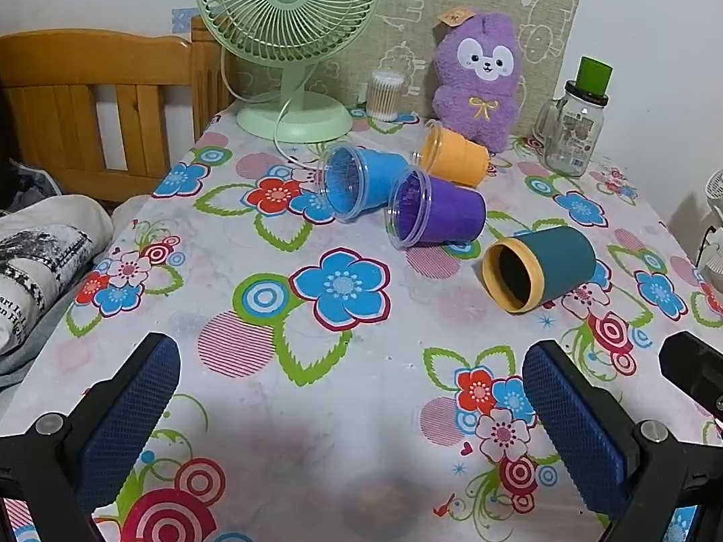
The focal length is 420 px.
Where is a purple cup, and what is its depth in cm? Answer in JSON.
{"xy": [428, 208], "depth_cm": 35.8}
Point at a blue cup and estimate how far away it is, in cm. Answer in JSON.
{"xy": [357, 178], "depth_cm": 41.7}
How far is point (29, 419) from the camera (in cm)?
19.3
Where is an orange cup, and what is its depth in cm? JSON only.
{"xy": [451, 157], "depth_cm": 47.6}
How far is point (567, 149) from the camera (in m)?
0.57
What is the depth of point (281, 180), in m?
0.48
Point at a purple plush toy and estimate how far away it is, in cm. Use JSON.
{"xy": [477, 62], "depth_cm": 56.8}
